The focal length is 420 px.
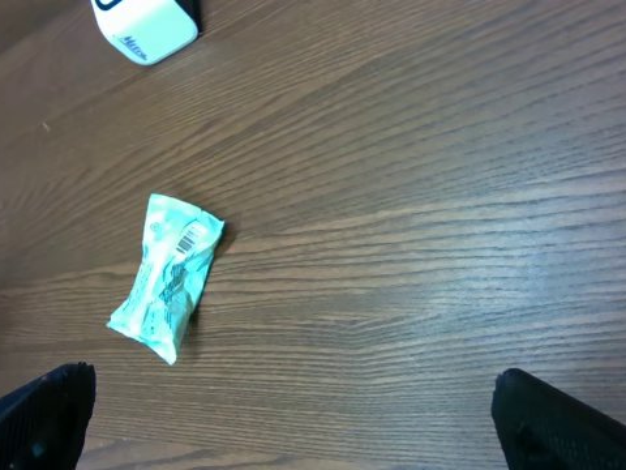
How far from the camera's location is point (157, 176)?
0.41 metres

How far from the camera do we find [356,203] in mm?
309

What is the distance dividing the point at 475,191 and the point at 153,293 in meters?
0.25

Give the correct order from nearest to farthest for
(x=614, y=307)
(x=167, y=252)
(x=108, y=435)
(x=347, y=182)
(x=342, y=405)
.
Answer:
1. (x=614, y=307)
2. (x=342, y=405)
3. (x=347, y=182)
4. (x=167, y=252)
5. (x=108, y=435)

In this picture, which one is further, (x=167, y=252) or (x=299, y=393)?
(x=167, y=252)

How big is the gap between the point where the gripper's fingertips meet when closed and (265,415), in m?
0.24

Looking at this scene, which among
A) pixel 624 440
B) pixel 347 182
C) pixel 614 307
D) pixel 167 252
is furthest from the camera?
pixel 167 252

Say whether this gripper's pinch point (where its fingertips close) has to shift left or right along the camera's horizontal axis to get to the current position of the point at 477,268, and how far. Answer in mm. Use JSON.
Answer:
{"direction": "right", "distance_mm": 106}

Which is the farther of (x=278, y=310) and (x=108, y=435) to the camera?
(x=108, y=435)

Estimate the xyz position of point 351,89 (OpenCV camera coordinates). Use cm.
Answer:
(2.9, -11.3, 32.8)

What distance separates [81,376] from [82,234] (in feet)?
1.37

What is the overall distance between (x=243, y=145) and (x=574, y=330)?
27.7cm

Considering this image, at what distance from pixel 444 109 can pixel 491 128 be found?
1.37 inches

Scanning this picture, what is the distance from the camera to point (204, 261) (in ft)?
1.17

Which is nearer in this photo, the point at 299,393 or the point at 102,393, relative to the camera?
the point at 299,393

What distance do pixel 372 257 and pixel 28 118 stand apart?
0.54 m

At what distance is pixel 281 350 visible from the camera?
0.32 m

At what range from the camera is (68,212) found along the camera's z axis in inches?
18.67

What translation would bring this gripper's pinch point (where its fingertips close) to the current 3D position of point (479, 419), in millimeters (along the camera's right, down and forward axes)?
(101, 73, 155)

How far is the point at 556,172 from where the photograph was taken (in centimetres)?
25.4

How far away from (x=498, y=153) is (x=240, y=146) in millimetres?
208

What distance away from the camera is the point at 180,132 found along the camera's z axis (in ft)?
1.34

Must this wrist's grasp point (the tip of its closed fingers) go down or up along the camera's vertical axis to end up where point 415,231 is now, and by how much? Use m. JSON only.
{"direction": "up", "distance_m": 0.037}

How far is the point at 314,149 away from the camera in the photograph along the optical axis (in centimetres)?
33.4

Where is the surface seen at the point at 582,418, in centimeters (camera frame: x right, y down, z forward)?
(4.4, 3.0, 7.0)

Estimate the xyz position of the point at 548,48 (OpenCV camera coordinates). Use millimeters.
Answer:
(146, -116, 268)

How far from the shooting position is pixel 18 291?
0.49 metres
